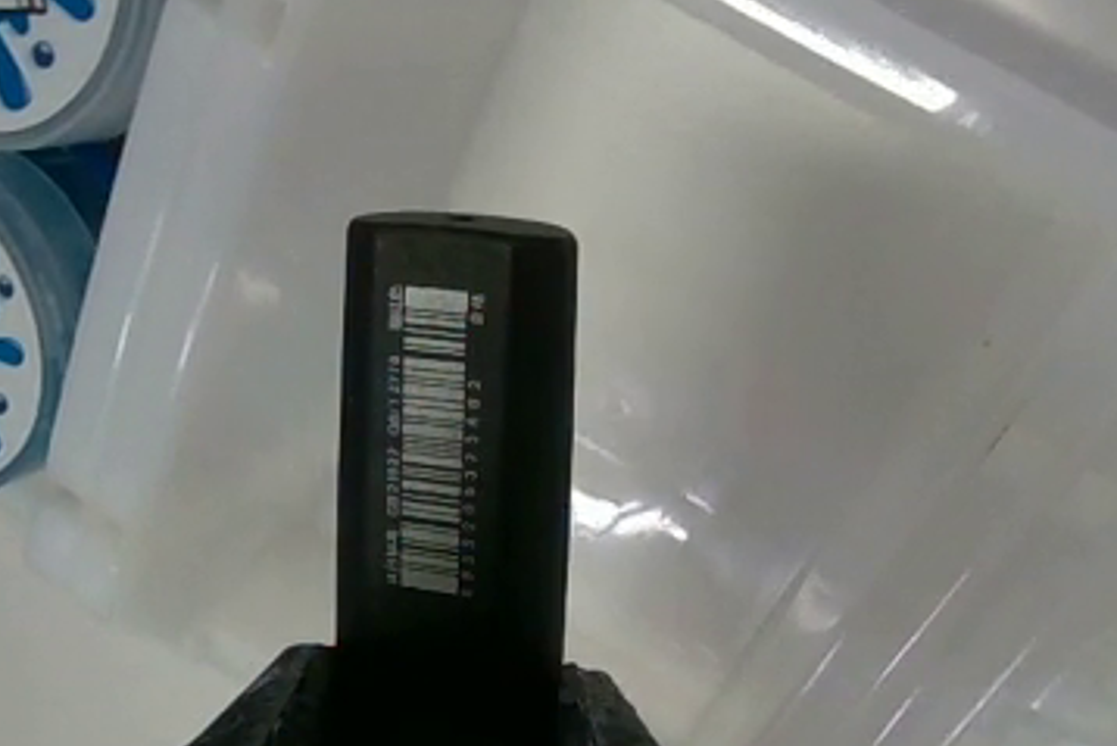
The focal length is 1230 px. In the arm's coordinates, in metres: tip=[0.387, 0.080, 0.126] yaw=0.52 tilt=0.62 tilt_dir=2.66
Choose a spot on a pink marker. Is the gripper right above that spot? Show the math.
Pink marker: pixel (460, 304)
Spot straight below the gripper: (449, 685)
Gap right in the image ≈ 0.006 m
Gap up in the image ≈ 0.049 m
Image right, in the arm's axes = (cos(yaw), sin(yaw)) = (cos(0.52), sin(0.52)) = (0.868, 0.497)
Image up, in the arm's axes = (-sin(yaw), cos(yaw)) = (-0.497, 0.868)
Move = gap right × image right + gap up × image up = 0.006 × (0.868, 0.497) + 0.049 × (-0.497, 0.868) = (-0.019, 0.046) m
Target = tip + move = (0.387, 0.080) + (-0.019, 0.046) = (0.368, 0.126) m
Length of the move = √((-0.019)² + 0.046²) = 0.050 m
Lined up (within 0.02 m)? 0.050 ≥ 0.02, so no
